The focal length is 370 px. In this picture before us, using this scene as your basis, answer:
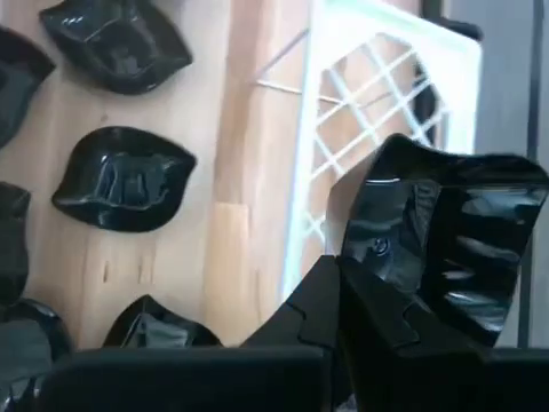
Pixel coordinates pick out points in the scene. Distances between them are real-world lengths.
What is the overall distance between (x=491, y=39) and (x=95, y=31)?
186.9cm

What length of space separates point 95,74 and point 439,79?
0.891 ft

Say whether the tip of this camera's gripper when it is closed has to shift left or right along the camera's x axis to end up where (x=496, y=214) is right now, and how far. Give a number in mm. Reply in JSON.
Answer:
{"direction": "right", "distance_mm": 57}

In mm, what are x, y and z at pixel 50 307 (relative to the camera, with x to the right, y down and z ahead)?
(-180, 82, 312)

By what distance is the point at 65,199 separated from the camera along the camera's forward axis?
0.988 feet

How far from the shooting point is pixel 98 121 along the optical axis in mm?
327

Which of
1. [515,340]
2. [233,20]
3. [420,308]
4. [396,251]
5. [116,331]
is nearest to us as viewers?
[420,308]

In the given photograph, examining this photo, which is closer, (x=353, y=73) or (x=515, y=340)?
(x=353, y=73)

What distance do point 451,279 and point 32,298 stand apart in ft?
1.040

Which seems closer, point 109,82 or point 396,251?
point 396,251

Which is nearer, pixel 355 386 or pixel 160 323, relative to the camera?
pixel 355 386

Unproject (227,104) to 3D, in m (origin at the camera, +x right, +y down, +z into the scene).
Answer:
(-0.045, -0.098, 0.366)

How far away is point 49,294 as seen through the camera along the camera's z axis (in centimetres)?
31.3

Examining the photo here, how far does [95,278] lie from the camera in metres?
0.324

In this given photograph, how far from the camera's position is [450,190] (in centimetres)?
12.2

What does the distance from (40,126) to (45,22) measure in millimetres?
79

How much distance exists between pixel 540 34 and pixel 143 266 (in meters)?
2.225

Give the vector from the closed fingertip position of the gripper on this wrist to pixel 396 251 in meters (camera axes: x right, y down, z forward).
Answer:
(0.023, -0.004, 0.015)

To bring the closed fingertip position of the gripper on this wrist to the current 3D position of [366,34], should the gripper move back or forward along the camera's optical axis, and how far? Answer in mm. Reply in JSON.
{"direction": "forward", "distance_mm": 136}

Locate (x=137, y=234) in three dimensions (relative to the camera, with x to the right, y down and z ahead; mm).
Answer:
(-119, 25, 335)

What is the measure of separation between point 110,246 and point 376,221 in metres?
0.273

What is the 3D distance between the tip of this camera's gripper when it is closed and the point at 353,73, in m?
0.178

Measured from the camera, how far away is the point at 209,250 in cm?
35.6

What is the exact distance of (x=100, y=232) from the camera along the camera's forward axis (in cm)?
32.5

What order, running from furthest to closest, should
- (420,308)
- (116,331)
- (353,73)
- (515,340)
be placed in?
1. (515,340)
2. (116,331)
3. (353,73)
4. (420,308)

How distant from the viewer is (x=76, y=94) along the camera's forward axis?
0.321 m

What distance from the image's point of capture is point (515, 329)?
164.2 cm
